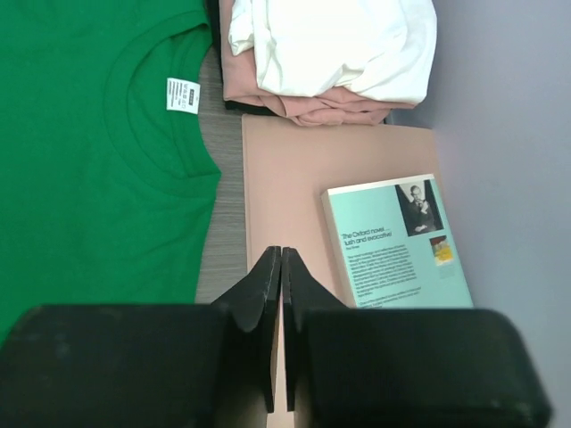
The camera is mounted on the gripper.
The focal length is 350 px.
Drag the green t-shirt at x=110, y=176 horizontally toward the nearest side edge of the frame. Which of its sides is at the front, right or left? Left
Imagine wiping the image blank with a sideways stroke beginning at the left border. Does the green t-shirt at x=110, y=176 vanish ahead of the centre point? Yes
